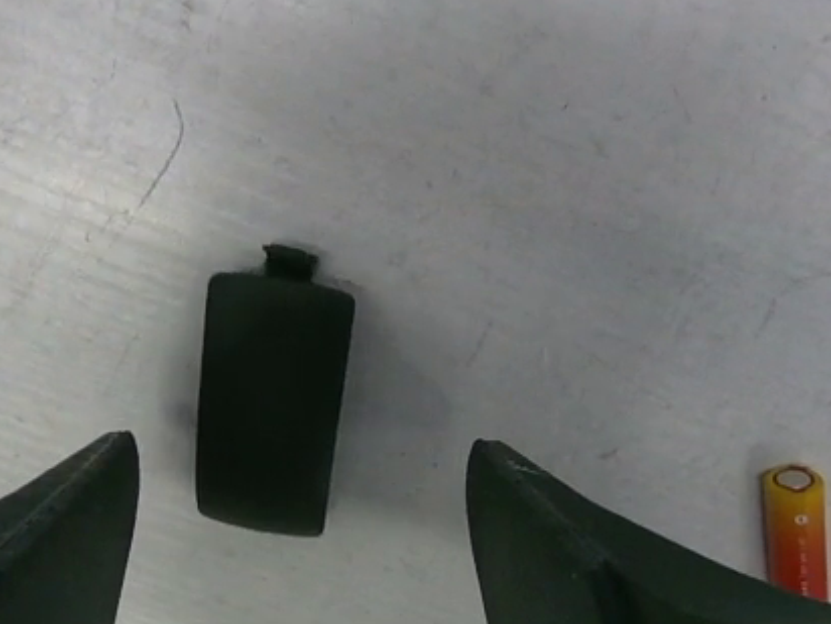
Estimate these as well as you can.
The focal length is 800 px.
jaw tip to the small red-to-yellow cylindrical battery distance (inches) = 3.8
